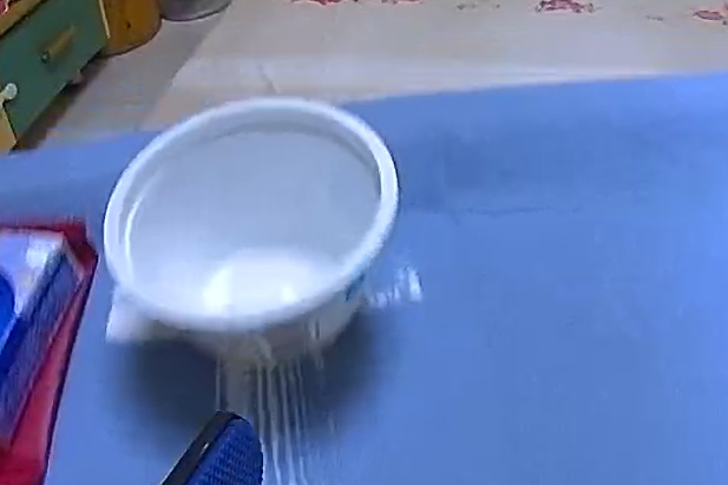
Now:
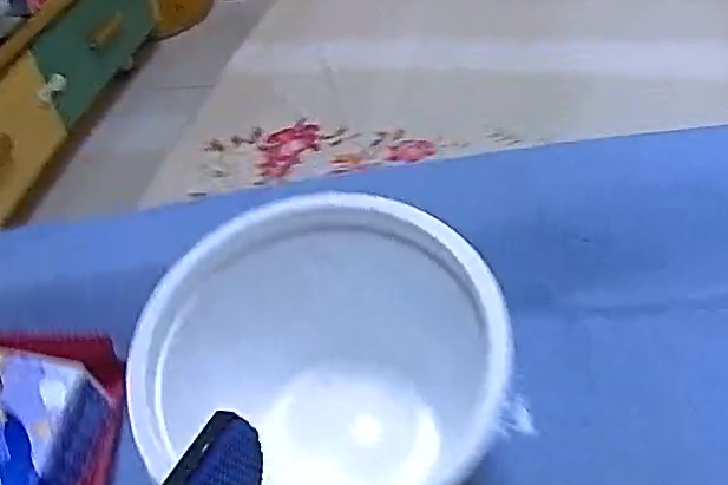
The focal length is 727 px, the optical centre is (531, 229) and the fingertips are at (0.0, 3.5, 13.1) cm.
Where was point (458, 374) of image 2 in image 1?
[358, 228]
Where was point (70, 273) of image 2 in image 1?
[48, 182]
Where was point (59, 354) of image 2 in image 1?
[42, 230]
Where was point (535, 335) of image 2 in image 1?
[425, 224]
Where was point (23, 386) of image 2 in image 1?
[11, 250]
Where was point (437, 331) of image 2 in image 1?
[344, 206]
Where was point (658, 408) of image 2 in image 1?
[525, 282]
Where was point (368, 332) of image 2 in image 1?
[291, 214]
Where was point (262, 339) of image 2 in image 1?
[209, 219]
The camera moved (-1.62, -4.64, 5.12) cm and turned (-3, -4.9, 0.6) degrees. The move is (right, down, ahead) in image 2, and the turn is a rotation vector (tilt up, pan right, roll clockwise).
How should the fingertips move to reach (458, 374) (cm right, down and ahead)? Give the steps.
In image 1: (358, 228)
Lens distortion: small
Without the rotation = (358, 228) rotated by (3, 4.9, -0.6) degrees = (422, 192)
Parallax in y = 192 - 374 = -182 px
Pixels from centre = 192 - 229 = -37 px
Depth = (focal length * move down - pixels from centre * move ahead) / parallax = (727 * (-4.64) - (-37) * 5.12) / (-182) = (-3373.28 - (-189.44)) / (-182) = -3183.84 / (-182) = 17.5 cm
Right of the camera = (x - centre x) * depth / focal length = (458 - 531) * 17.5 / 727 = -1.8 cm
Down from the camera = (y - centre y) * depth / focal length = (374 - 229) * 17.5 / 727 = 3.5 cm
From the fingertips = (right, down, depth) - fingertips = (-1.8, 3.5, 17.5) - (0.0, 3.5, 13.1) = (-1.8, 0.0, 4.4) cm
Between the fingers? no
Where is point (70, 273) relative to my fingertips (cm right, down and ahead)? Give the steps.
In image 1: (48, 182)
Lens distortion: too large to triangulate
Depth by eye: about 21.9 cm
Right of the camera: about -16.3 cm
Down from the camera: about 1.5 cm
From the fingertips = (right, down, depth) - fingertips = (-16.3, 1.5, 21.9) - (0.0, 3.5, 13.1) = (-16.3, -2.0, 8.8) cm
Between the fingers? no
